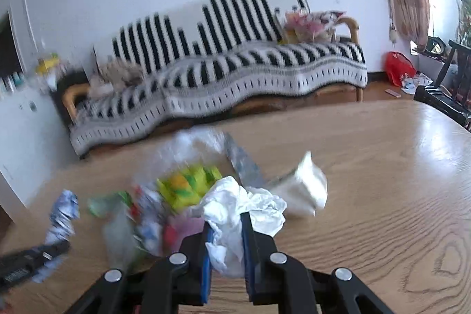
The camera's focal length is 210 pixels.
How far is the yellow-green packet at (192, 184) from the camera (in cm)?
25.3
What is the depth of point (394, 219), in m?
0.18
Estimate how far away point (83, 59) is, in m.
1.26
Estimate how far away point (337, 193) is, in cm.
23.2
